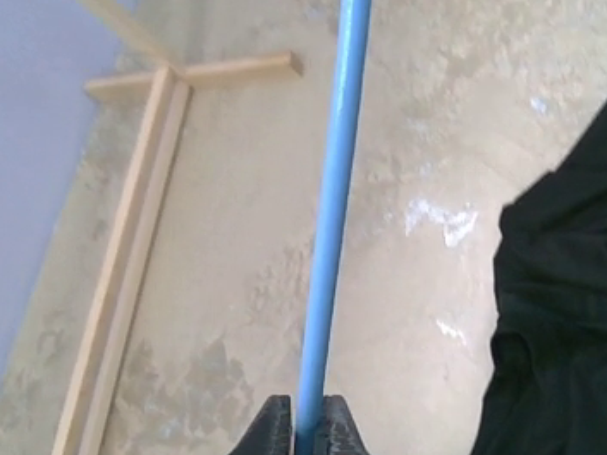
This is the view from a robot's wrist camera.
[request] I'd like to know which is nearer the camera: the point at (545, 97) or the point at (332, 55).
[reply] the point at (545, 97)
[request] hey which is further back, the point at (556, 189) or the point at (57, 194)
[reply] the point at (57, 194)
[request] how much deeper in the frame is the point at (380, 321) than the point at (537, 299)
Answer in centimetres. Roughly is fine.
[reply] 9 cm
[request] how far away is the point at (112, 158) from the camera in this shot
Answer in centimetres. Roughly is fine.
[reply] 75 cm
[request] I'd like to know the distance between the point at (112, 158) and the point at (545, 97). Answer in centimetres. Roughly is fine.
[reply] 46 cm
